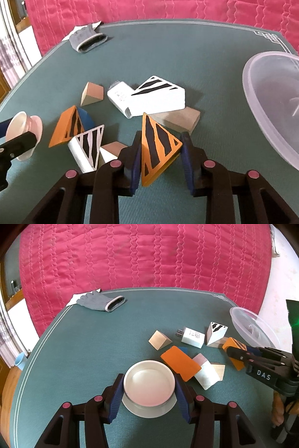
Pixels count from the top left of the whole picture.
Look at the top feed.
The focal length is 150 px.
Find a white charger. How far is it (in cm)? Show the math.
Location: (119, 99)
Endpoints: (115, 106), (133, 89)
Apparent span = √((133 - 115)² + (106 - 89)²) = 25 px
True span ≈ 3.0 cm
Distance from the camera = focal length · true span / apparent span = 150 · 3.0 / 25 = 18.0 cm
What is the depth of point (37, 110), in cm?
20.6
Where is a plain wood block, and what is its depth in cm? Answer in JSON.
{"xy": [181, 119], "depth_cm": 15.4}
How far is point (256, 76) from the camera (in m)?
0.180
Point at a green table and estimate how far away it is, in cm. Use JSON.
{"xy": [209, 67], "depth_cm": 23.5}
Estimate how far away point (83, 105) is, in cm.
20.1
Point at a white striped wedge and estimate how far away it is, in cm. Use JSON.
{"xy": [161, 94], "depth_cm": 14.4}
